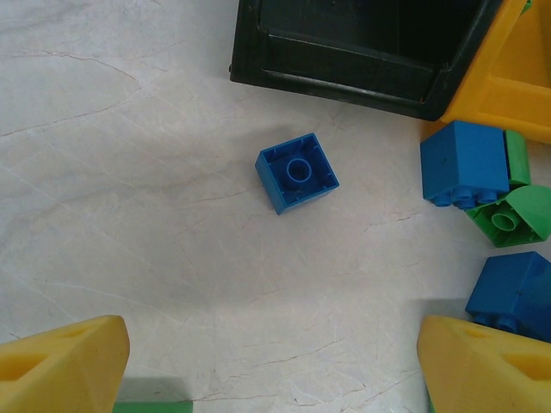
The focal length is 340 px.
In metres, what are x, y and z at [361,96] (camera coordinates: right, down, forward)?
(0.049, -0.060, 0.181)

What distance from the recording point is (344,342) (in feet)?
0.584

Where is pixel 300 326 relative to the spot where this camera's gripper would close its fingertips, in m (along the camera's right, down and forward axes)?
(0.015, 0.027, 0.083)

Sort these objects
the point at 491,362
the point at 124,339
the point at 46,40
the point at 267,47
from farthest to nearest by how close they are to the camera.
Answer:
the point at 46,40, the point at 267,47, the point at 124,339, the point at 491,362

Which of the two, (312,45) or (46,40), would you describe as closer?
(312,45)

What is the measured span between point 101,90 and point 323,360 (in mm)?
188

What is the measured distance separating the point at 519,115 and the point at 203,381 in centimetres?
22.3

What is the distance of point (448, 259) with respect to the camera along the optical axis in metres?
0.202

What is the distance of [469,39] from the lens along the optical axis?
16.4cm

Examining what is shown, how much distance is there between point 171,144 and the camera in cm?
18.6

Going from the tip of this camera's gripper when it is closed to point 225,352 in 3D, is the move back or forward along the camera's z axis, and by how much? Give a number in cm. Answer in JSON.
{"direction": "forward", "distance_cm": 7.3}

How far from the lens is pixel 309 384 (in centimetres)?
16.9

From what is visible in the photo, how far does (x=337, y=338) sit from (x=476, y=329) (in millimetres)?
106

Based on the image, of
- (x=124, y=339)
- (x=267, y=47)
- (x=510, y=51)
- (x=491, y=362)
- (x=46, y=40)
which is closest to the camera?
(x=491, y=362)

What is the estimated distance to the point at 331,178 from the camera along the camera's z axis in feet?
0.571

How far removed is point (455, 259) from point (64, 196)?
0.221m

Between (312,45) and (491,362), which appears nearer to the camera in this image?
(491,362)

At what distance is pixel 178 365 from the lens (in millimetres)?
160

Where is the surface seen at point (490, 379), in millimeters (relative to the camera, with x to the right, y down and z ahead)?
(42, 33, 64)

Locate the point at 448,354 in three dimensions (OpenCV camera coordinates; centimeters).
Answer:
(4.2, 3.4, 7.9)

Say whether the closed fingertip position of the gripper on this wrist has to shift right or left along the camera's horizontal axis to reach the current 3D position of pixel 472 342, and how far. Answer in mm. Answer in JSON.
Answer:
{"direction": "right", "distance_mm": 43}

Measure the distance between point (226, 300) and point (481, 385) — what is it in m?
0.124

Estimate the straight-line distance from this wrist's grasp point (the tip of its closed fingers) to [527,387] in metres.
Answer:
0.056

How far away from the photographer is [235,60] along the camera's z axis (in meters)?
0.168

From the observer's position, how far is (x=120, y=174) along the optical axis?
177 mm

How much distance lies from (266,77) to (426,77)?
0.276ft

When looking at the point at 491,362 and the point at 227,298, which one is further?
the point at 227,298
